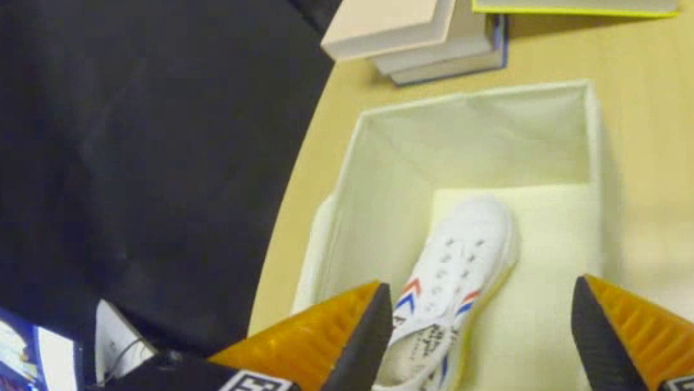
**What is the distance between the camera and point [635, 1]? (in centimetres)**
about 33.0 cm

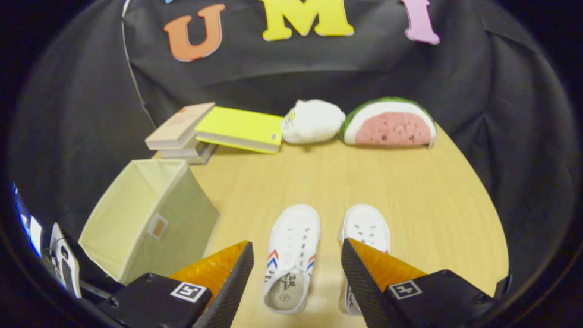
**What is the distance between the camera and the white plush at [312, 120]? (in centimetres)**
about 51.7 cm

